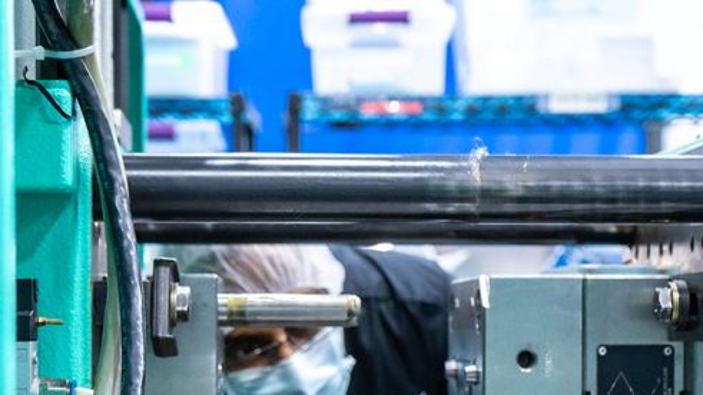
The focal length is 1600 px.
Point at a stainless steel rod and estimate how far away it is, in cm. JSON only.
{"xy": [288, 309], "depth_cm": 127.9}
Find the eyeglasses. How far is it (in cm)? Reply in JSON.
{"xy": [264, 348], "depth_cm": 198.1}
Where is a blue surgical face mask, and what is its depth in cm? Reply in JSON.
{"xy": [295, 388], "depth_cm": 203.6}
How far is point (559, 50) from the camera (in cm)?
290.8
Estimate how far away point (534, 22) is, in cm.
289.6
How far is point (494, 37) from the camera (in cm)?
292.2
